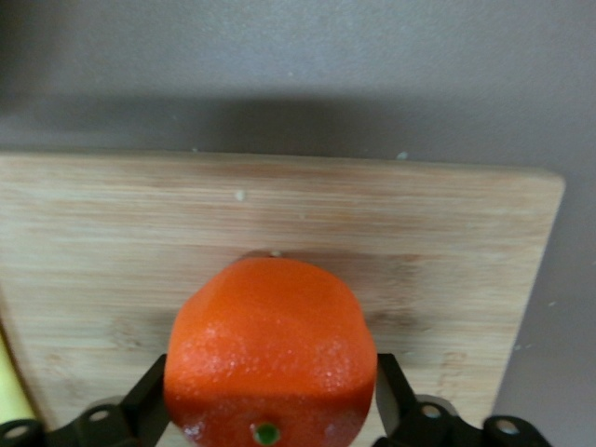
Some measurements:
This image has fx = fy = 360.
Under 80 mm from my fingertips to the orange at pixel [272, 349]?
Yes
